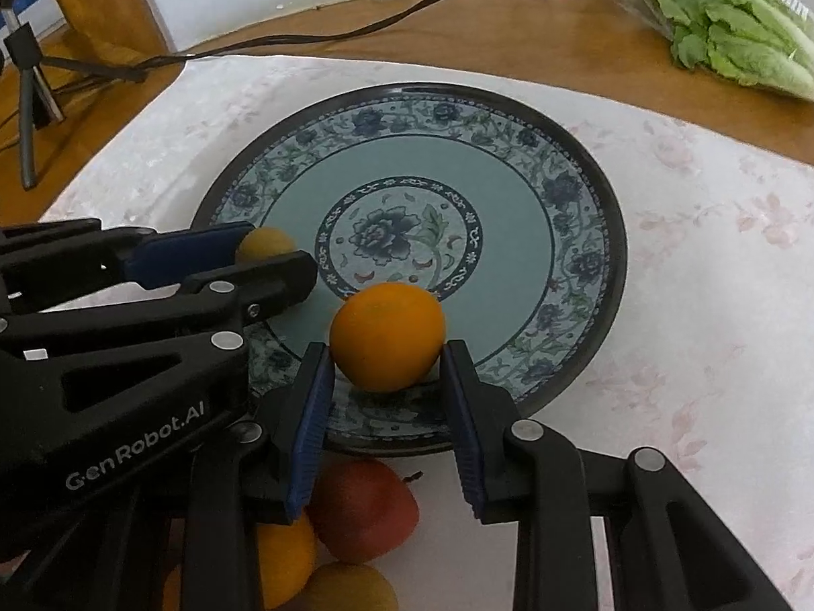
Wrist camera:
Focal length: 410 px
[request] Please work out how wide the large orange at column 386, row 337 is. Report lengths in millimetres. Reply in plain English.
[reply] Approximately 32 mm.
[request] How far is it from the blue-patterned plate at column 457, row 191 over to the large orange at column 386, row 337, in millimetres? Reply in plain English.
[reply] It comes to 88 mm.
